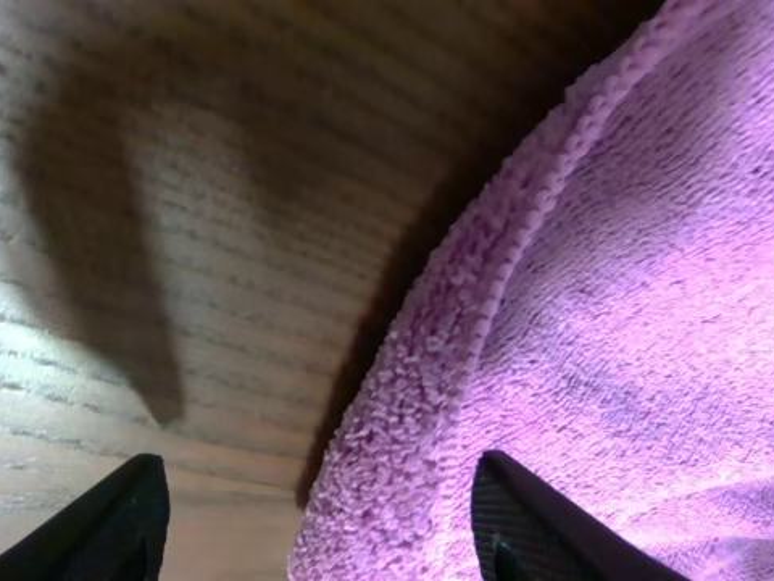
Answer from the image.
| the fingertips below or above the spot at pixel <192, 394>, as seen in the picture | below |
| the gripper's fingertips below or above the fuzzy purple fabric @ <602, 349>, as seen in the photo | below |
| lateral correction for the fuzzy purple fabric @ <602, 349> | 6.5 cm to the right |
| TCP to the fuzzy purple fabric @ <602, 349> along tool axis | 2.8 cm |
